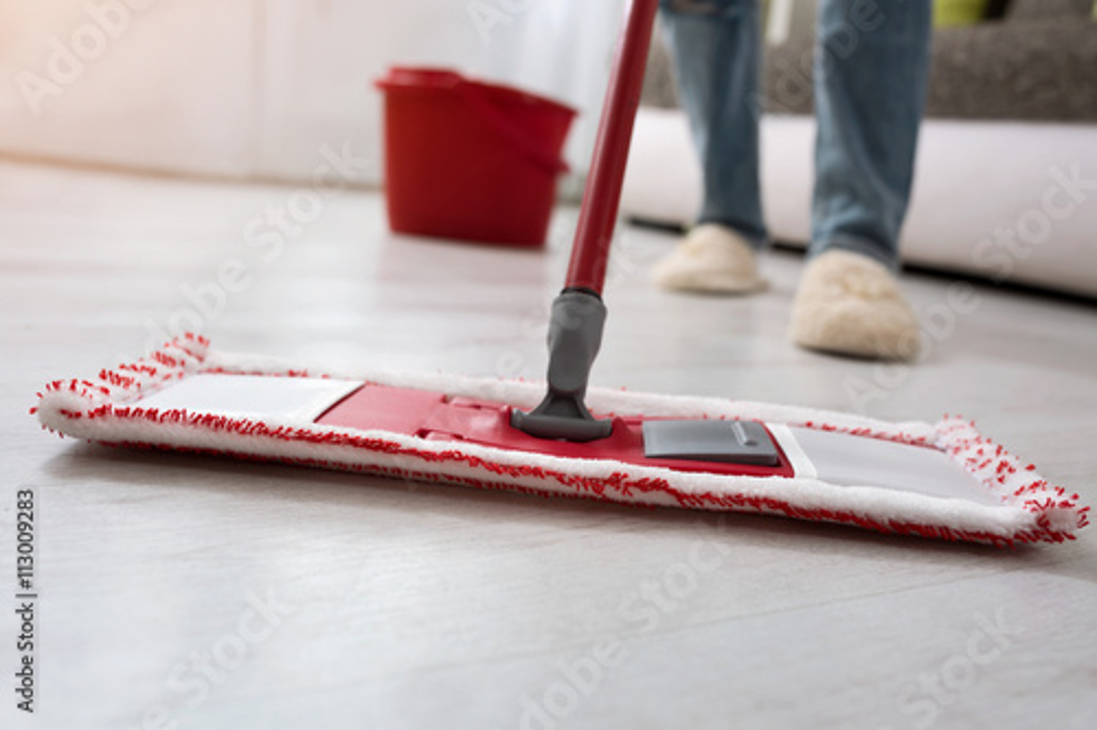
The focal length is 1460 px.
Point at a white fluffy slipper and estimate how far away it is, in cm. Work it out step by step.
Position in the image: (854, 310)
Edges: (801, 283), (918, 343)
Span in the image = sqrt((918 - 801)^2 + (343 - 283)^2) = 131 px
True span ≈ 10.9 cm
Distance = focal length * true span / span in the image = 1460 * 10.9 / 131 = 121.5 cm
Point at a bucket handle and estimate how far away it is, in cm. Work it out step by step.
Position in the image: (510, 128)
Edges: (457, 84), (564, 172)
Span in the image = sqrt((564 - 457)^2 + (172 - 84)^2) = 139 px
True span ≈ 18.6 cm
Distance = focal length * true span / span in the image = 1460 * 18.6 / 139 = 195.4 cm
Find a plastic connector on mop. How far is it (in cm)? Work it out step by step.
Position in the image: (569, 371)
Edges: (558, 437), (582, 290)
Span in the image = sqrt((582 - 558)^2 + (437 - 290)^2) = 149 px
True span ≈ 8.0 cm
Distance = focal length * true span / span in the image = 1460 * 8.0 / 149 = 78.4 cm
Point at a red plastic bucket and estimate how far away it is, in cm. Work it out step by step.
Position in the image: (470, 156)
Edges: (385, 110), (553, 202)
Span in the image = sqrt((553 - 385)^2 + (202 - 110)^2) = 192 px
True span ≈ 26.5 cm
Distance = focal length * true span / span in the image = 1460 * 26.5 / 192 = 201.5 cm
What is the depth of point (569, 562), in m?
0.715
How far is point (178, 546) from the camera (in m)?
0.695
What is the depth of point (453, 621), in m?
0.662
